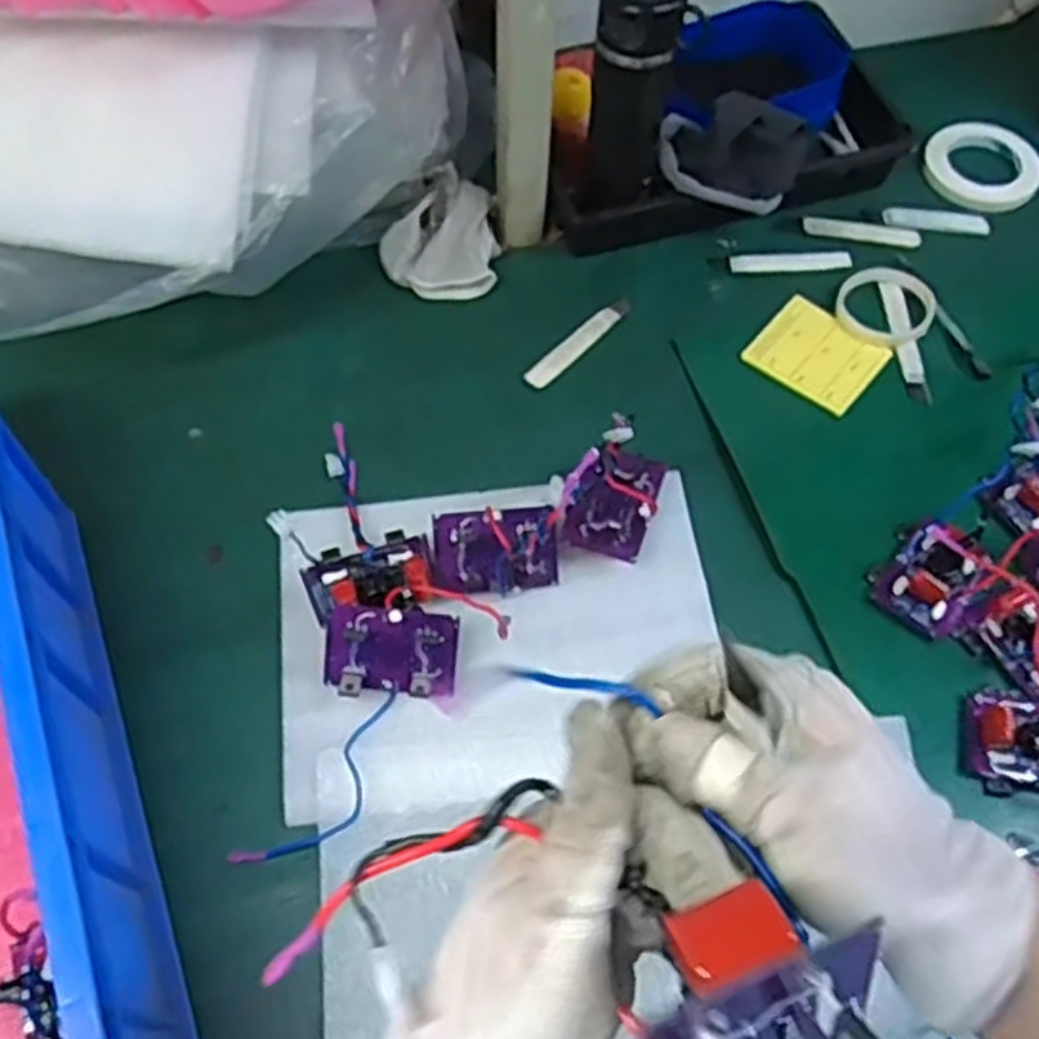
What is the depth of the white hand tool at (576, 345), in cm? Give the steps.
Edge pixels: (528, 386), (626, 303)
True size parallel to the image plane ≈ 12.0 cm
Size in pixels = √((626 - 528)² + (386 - 303)²) = 128 px
Focal length ≈ 980 px
Distance from the camera = focal length × true size / size in pixels = 980 × 12.0 / 128 = 91.9 cm
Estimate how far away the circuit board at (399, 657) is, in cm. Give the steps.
Edge pixels: (324, 651), (457, 651)
True size parallel to the image plane ≈ 9.9 cm
Size in pixels = 457 - 324 = 133 px
Distance from the camera = focal length × true size / size in pixels = 980 × 9.9 / 133 = 72.9 cm
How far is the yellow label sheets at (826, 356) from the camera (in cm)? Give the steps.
Edge pixels: (764, 326), (868, 387)
True size parallel to the image plane ≈ 11.3 cm
Size in pixels = √((868 - 764)² + (387 - 326)²) = 121 px
Distance from the camera = focal length × true size / size in pixels = 980 × 11.3 / 121 = 91.5 cm
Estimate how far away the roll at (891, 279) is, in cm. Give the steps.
Edge pixels: (834, 307), (938, 307)
True size parallel to the image plane ≈ 9.8 cm
Size in pixels = 938 - 834 = 104 px
Distance from the camera = focal length × true size / size in pixels = 980 × 9.8 / 104 = 92.3 cm
